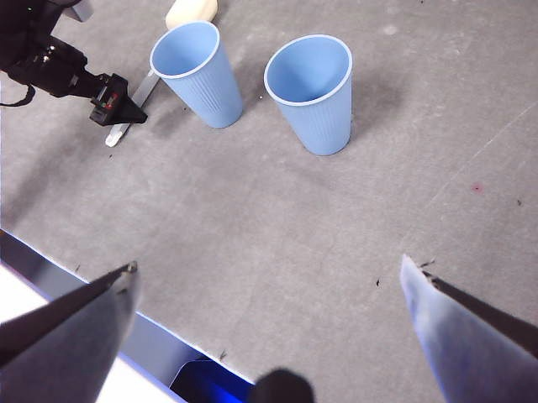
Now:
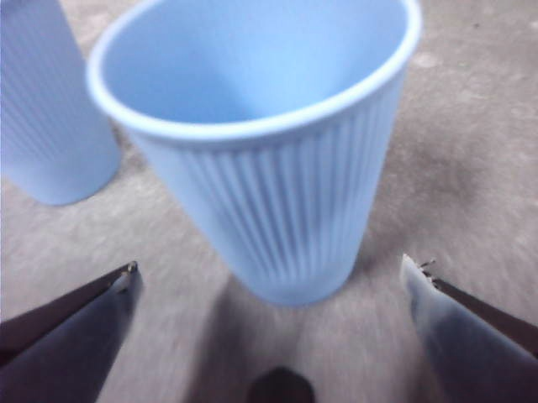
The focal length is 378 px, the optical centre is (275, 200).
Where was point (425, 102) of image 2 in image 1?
[387, 57]
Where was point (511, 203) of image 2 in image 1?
[415, 105]
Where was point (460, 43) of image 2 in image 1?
[410, 16]
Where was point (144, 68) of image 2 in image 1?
[275, 80]
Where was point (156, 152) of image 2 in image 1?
[287, 107]
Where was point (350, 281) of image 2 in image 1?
[348, 143]
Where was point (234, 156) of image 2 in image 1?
[307, 107]
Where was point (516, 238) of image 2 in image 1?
[413, 120]
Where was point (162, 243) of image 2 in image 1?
[272, 138]
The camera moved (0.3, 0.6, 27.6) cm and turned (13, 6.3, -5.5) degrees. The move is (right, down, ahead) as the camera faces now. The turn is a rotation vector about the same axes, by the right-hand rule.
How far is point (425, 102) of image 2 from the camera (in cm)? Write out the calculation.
In image 1: (387, 57)
Lens distortion: small
With the camera's turn undone = (387, 57) rotated by (-13, -6.3, 5.5) degrees = (346, 159)
Parallax in x = 346 - 425 = -79 px
Pixels from centre = 346 - 275 = 71 px
Depth = (focal length * move right - pixels from centre * move ahead) / parallax = (378 * 0.3 - 71 * 27.6) / (-79) = (113.4 - 1959.6) / (-79) = -1846.2 / (-79) = 23.4 cm
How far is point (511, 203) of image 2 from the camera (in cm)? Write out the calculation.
In image 1: (415, 105)
Lens distortion: small
With the camera's turn undone = (415, 105) rotated by (-13, -6.3, 5.5) degrees = (370, 205)
Parallax in x = 370 - 511 = -141 px
Pixels from centre = 370 - 275 = 95 px
Depth = (focal length * move right - pixels from centre * move ahead) / parallax = (378 * 0.3 - 95 * 27.6) / (-141) = (113.4 - 2622) / (-141) = -2508.6 / (-141) = 17.8 cm
